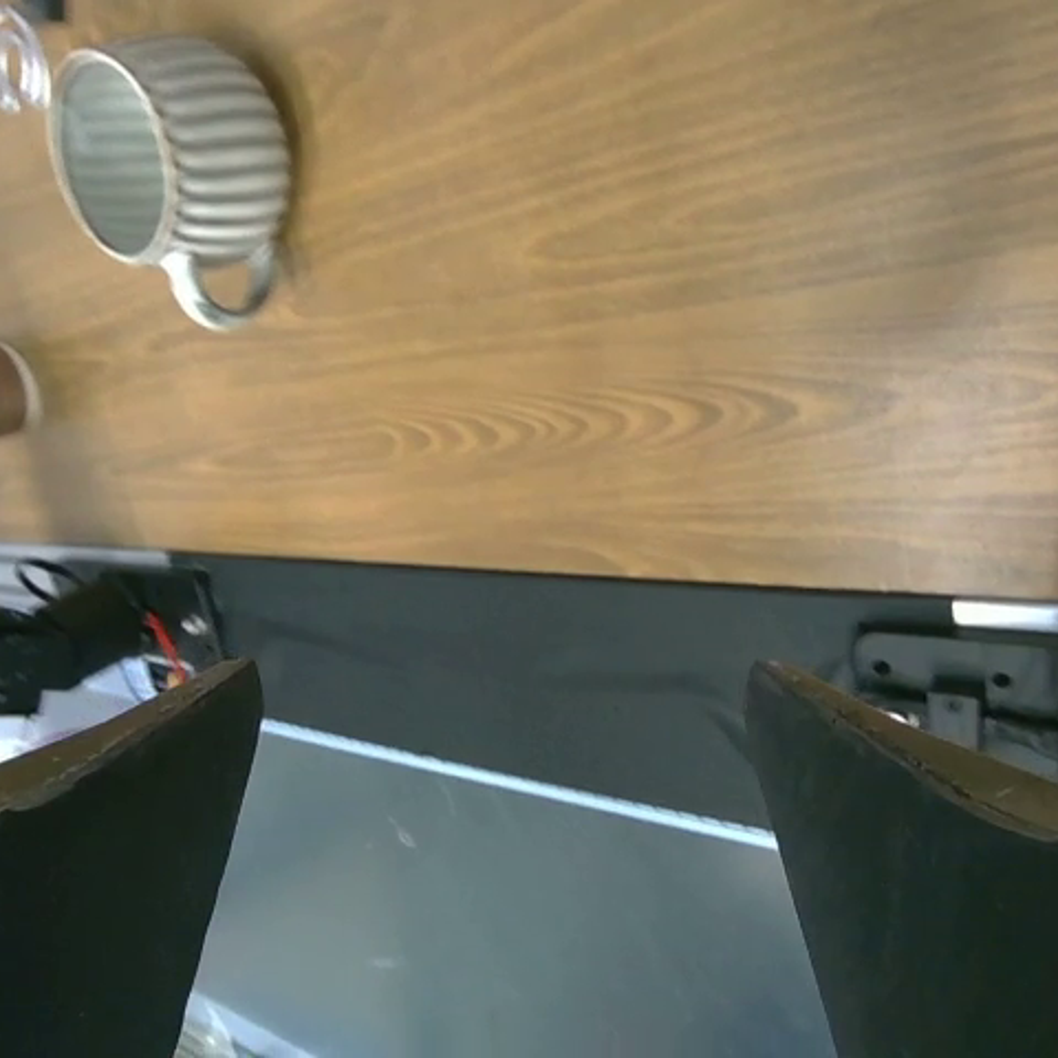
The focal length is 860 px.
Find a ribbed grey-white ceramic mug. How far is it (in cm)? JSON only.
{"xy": [168, 144], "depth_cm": 34.8}
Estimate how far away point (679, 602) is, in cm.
38.7
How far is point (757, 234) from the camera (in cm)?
31.1
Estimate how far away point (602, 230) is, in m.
0.342
